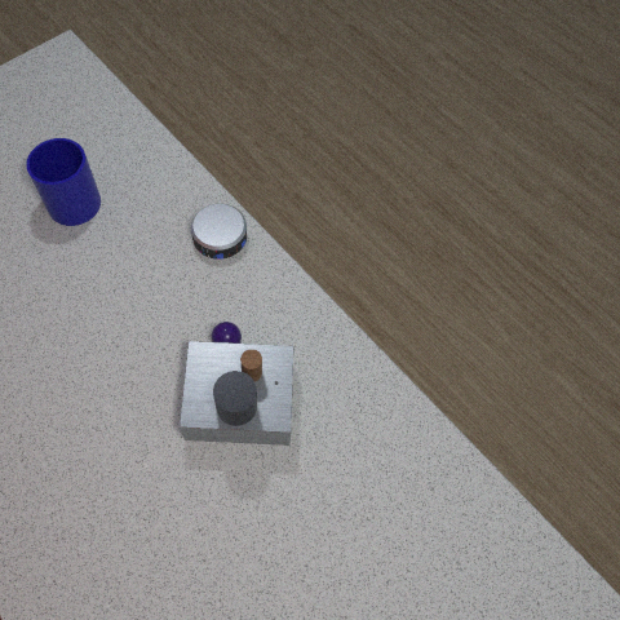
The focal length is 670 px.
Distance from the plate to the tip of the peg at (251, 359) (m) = 0.044
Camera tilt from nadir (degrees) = 27
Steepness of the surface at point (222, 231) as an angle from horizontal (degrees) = 0
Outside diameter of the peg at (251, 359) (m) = 0.027
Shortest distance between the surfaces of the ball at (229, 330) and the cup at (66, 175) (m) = 0.289
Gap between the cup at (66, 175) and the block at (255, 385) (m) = 0.296
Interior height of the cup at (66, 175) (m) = 0.103
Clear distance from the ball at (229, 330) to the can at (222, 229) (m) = 0.118
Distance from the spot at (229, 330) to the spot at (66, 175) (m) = 0.391
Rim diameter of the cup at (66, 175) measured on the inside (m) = 0.078
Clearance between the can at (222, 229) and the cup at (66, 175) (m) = 0.160
